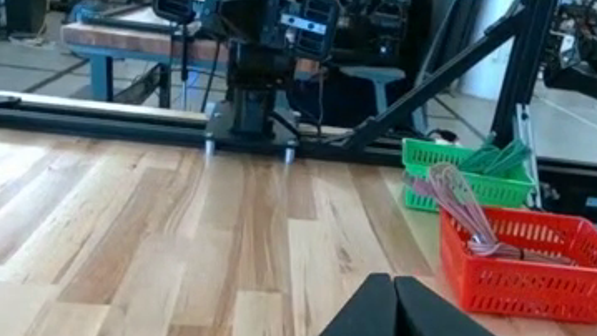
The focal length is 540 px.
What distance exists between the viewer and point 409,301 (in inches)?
3.49

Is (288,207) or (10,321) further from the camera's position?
(288,207)

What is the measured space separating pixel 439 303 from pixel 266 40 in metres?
0.493

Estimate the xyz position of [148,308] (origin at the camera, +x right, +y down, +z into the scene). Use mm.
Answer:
(-109, 104, 398)

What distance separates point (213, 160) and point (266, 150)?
0.080 m

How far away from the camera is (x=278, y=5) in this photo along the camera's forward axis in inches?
22.00

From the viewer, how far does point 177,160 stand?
0.700 m

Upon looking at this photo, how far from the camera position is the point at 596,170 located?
82.5cm

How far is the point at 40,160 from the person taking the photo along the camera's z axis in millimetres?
654

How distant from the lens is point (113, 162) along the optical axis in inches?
26.58

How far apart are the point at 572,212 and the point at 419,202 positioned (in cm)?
34.0

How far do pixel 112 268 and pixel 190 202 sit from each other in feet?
0.504

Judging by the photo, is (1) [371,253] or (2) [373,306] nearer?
(2) [373,306]

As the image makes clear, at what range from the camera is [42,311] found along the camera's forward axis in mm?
383

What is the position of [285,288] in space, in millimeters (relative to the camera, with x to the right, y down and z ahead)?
(-10, 100, 440)

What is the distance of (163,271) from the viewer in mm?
448

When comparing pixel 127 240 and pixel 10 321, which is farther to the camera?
pixel 127 240

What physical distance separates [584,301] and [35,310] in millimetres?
425

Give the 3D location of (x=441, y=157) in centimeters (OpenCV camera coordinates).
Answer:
(19.3, -1.4, 71.3)

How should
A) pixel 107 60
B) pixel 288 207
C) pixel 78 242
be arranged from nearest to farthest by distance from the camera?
pixel 78 242, pixel 288 207, pixel 107 60

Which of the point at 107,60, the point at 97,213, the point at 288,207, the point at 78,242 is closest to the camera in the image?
the point at 78,242

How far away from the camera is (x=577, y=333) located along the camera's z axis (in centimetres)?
41.8

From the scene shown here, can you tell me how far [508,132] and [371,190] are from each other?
24.4cm
